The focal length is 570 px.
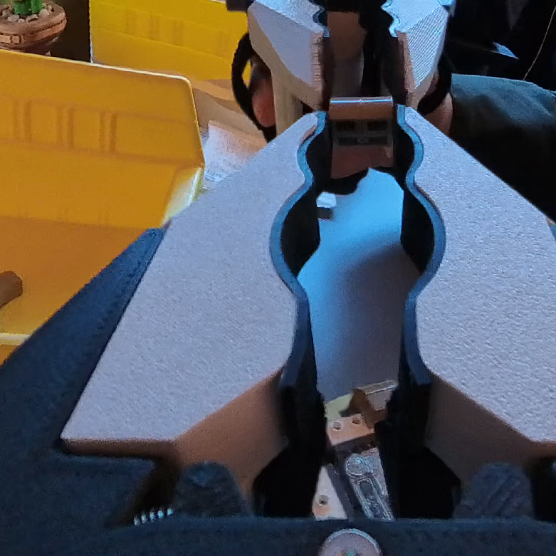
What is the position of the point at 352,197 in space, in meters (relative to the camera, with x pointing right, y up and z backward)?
(0.063, 0.069, -0.452)

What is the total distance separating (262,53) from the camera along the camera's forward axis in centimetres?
18.0

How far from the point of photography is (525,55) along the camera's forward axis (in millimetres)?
1124

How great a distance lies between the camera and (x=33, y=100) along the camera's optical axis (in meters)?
0.34

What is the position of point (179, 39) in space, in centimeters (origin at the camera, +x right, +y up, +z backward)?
(-9.0, 22.7, -51.9)

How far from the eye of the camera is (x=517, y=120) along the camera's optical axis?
0.35m

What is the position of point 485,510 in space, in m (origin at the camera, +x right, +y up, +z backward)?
(0.021, -0.022, -0.060)

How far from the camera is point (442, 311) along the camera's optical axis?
0.08 metres

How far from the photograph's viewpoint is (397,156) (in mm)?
120

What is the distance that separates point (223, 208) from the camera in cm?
10.2

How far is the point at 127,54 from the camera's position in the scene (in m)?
0.54

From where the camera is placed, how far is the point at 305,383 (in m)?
0.08
